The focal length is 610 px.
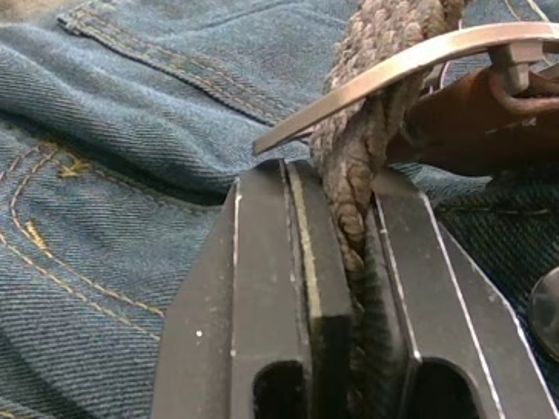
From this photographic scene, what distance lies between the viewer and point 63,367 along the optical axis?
0.409ft

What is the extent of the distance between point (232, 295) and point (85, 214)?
0.103 meters

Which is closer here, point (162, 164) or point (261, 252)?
point (261, 252)

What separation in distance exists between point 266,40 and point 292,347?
0.614ft

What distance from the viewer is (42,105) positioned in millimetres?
176

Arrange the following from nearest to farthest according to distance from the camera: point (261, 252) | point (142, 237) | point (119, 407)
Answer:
point (261, 252) < point (119, 407) < point (142, 237)

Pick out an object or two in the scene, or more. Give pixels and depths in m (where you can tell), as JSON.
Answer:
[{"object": "buckle", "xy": [461, 49]}, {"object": "braided belt", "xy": [401, 32], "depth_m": 0.076}]

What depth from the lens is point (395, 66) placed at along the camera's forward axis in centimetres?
7.0

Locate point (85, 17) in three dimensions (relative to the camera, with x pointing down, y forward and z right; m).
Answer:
(-0.078, 0.239, -0.079)

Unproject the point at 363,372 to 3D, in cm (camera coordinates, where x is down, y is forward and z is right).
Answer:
(1.8, 6.9, 0.9)

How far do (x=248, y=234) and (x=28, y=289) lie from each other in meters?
0.084

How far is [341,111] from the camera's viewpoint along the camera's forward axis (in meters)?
0.080

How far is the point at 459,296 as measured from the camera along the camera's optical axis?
6.4 cm

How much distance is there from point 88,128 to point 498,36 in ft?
0.420

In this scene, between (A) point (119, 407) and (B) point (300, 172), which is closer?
(B) point (300, 172)

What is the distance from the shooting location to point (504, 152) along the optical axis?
95mm

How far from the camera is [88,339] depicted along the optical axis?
0.417ft

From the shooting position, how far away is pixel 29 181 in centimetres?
16.0
